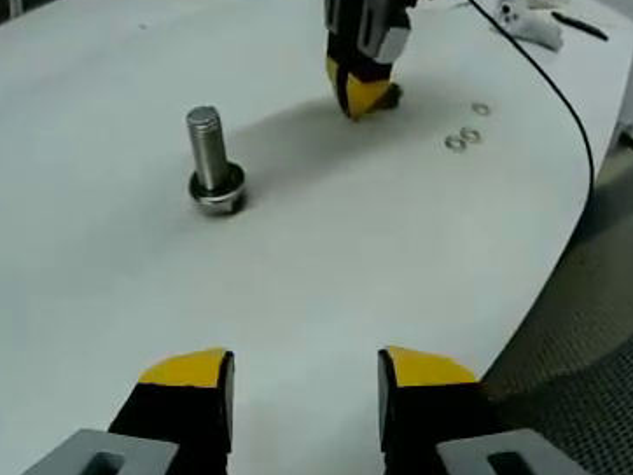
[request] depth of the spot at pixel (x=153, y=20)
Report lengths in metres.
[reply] 0.481 metres or so.
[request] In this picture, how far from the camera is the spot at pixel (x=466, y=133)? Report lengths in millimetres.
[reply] The spot at pixel (x=466, y=133) sits about 302 millimetres away.
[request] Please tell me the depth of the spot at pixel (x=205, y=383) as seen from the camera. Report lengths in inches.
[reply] Its depth is about 3.7 inches.
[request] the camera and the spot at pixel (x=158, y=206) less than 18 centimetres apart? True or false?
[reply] False
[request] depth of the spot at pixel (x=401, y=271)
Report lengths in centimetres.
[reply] It's 21.5 centimetres away.
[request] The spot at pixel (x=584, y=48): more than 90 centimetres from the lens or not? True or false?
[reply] False
